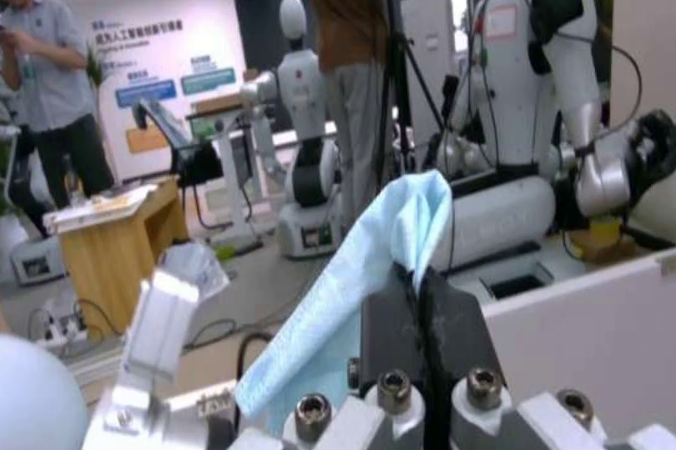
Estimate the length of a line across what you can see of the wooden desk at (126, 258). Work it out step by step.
True size ≈ 60.0 cm
Endpoints: (71, 278), (187, 237)
Apparent size = sqrt((187 - 71)^2 + (278 - 237)^2) = 123 px
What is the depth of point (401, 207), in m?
0.142
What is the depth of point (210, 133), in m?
2.597
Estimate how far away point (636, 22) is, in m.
1.599
